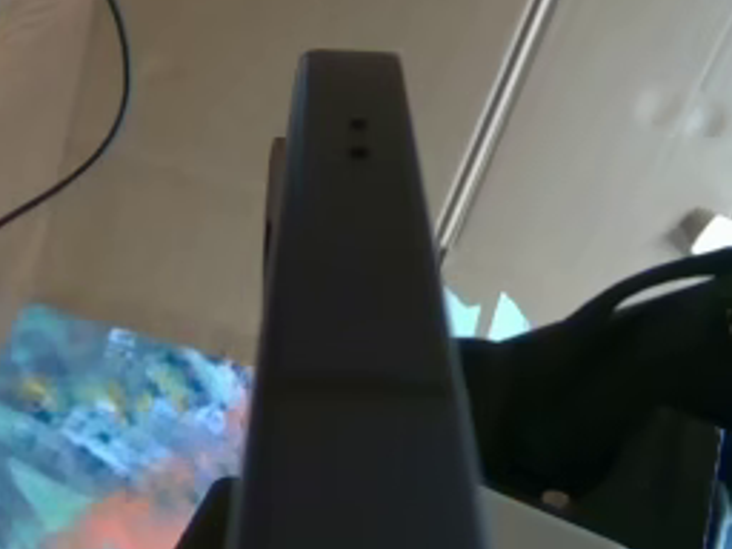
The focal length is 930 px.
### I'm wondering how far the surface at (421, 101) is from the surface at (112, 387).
516 mm

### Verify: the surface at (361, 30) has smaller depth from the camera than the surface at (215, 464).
yes

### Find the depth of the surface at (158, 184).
1015 mm

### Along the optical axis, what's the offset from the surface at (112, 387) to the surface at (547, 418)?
-903 mm

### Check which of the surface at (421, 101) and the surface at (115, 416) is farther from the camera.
the surface at (115, 416)

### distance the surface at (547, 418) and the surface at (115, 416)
1003 mm

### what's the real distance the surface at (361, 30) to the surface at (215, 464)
591 mm

